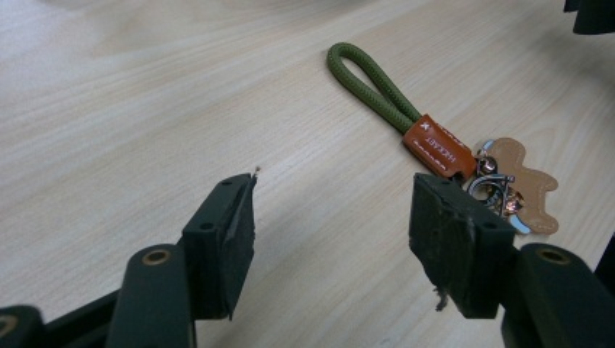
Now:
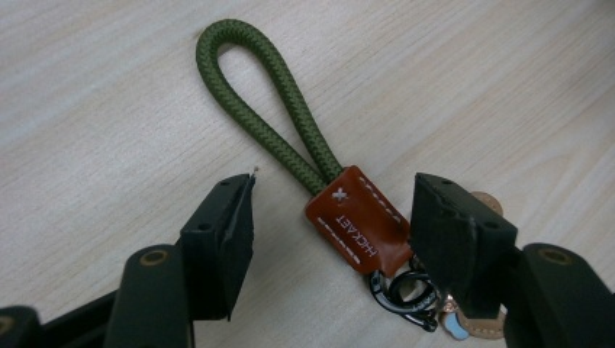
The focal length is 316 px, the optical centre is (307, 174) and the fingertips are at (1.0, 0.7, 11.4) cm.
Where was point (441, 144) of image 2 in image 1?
[472, 115]
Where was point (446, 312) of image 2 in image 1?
[508, 212]
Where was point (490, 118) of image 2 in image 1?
[497, 104]
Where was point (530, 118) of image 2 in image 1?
[521, 106]
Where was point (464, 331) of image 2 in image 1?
[527, 228]
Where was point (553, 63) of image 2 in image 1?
[524, 79]
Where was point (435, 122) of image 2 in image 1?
[465, 104]
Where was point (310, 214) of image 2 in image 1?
[408, 138]
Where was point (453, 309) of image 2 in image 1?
[514, 211]
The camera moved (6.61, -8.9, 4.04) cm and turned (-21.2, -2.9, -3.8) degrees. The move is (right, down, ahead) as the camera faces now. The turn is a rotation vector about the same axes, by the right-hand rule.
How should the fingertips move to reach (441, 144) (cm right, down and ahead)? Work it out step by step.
In image 1: (472, 115)
Lens distortion: small
Without the rotation = (472, 115) rotated by (21.2, 2.9, 3.8) degrees = (529, -11)
Shift in y = -11 - 144 = -155 px
Pixels from centre = -11 - 174 = -185 px
Depth = (focal length * move down - pixels from centre * move ahead) / shift = (316 * (-8.9) - (-185) * 4.04) / (-155) = (-2812.4 - (-747.4)) / (-155) = -2065 / (-155) = 13.3 cm
Right of the camera = (x - centre x) * depth / focal length = (441 - 307) * 13.3 / 316 = 5.6 cm
Down from the camera = (y - centre y) * depth / focal length = (144 - 174) * 13.3 / 316 = -1.3 cm
Offset = (right, down, depth) - fingertips = (5.6, -1.3, 13.3) - (1.0, 0.7, 11.4) = (4.6, -2.0, 1.9) cm
Between the fingers? no
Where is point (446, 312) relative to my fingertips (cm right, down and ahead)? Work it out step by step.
In image 1: (508, 212)
Lens distortion: small
Without the rotation = (508, 212) rotated by (21.2, 2.9, 3.8) degrees = (536, 107)
Shift in y = 107 - 312 = -205 px
Pixels from centre = 107 - 174 = -67 px
Depth = (focal length * move down - pixels from centre * move ahead) / shift = (316 * (-8.9) - (-67) * 4.04) / (-205) = (-2812.4 - (-270.68)) / (-205) = -2541.72 / (-205) = 12.4 cm
Right of the camera = (x - centre x) * depth / focal length = (446 - 307) * 12.4 / 316 = 5.5 cm
Down from the camera = (y - centre y) * depth / focal length = (312 - 174) * 12.4 / 316 = 5.4 cm
Offset = (right, down, depth) - fingertips = (5.5, 5.4, 12.4) - (1.0, 0.7, 11.4) = (4.5, 4.7, 1.0) cm
Between the fingers? no
